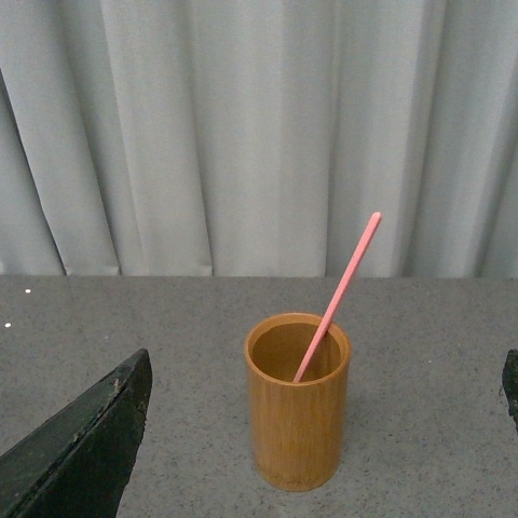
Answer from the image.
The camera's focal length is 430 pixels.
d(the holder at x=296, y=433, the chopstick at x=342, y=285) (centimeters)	11.6
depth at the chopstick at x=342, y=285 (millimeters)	334
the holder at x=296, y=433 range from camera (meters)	0.317
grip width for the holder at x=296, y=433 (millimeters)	72
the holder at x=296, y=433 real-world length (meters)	0.146
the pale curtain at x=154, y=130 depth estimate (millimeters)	519
